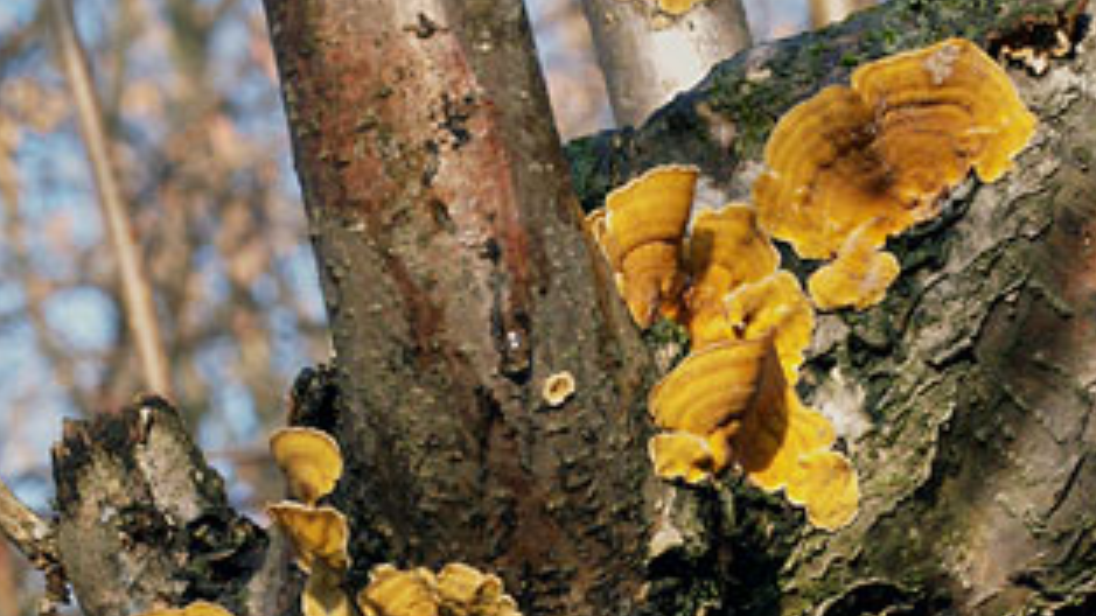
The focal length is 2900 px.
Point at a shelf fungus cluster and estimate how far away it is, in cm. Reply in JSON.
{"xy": [824, 222], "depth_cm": 50.9}
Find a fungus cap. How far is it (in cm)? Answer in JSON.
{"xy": [887, 145], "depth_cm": 50.4}
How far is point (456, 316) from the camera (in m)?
0.475
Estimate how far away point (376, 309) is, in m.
0.478
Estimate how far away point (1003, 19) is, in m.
0.508
